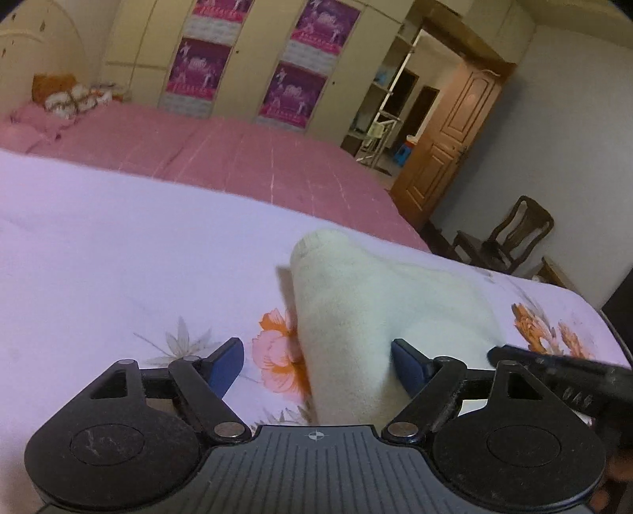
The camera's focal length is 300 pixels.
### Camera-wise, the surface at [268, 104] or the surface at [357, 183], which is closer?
The surface at [357, 183]

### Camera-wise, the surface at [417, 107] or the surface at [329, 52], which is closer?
The surface at [329, 52]

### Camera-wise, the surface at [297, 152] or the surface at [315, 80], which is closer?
The surface at [297, 152]

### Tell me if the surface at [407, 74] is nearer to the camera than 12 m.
Yes

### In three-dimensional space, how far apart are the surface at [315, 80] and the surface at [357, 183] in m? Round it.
Around 1.1 m

